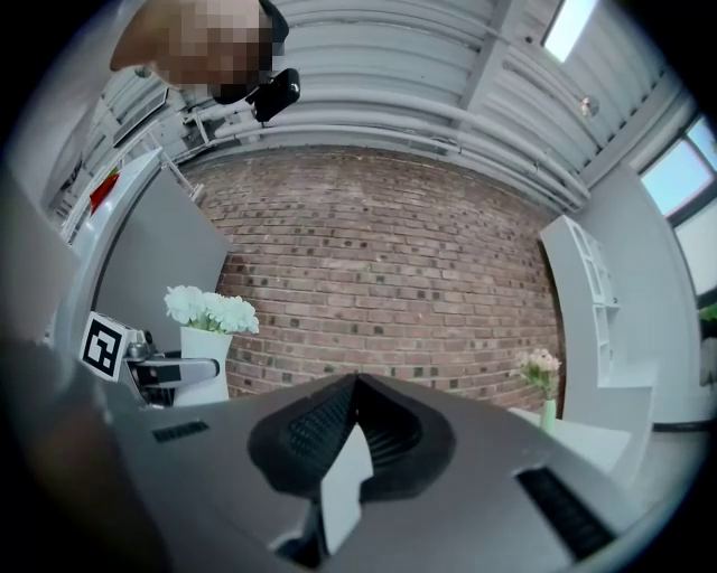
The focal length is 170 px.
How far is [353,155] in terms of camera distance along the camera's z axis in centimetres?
108.7

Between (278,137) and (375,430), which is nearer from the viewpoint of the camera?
(375,430)

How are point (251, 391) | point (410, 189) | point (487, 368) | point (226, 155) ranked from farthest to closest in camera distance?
point (226, 155) > point (410, 189) > point (487, 368) > point (251, 391)

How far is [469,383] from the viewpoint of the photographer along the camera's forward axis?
648 mm

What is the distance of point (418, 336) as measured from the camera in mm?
710

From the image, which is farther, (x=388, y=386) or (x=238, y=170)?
(x=238, y=170)

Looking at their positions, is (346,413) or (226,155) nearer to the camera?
(346,413)

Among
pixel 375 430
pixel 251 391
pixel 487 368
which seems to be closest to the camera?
pixel 375 430

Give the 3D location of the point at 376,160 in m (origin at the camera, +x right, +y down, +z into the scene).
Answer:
(0.128, -0.938, 1.077)

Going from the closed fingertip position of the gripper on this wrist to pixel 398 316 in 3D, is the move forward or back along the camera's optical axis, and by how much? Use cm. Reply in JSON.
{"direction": "forward", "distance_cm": 62.8}

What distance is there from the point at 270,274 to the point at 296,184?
634 mm

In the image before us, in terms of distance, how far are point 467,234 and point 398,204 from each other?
1.530ft

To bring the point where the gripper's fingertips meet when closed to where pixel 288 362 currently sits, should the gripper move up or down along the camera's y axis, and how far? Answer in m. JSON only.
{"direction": "down", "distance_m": 0.262}

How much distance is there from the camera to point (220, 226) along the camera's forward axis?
82.8 centimetres

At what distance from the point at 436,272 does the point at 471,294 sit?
223mm

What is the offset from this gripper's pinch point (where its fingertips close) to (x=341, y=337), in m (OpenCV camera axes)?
(-0.071, 0.159, 0.586)

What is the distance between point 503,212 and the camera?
1031 millimetres

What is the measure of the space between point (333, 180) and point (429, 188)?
649mm

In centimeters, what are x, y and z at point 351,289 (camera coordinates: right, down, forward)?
(-3.8, 1.0, 76.0)

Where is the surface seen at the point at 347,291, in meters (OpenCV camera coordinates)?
(-0.053, 0.020, 0.756)

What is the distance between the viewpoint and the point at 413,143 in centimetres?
114.6

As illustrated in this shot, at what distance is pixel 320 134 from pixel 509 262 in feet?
5.486

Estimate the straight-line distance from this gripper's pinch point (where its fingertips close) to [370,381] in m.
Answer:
0.017

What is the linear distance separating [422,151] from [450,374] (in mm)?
1640

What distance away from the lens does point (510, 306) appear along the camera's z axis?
0.783 metres

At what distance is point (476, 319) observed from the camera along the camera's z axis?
748mm

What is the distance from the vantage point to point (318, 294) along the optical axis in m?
0.743
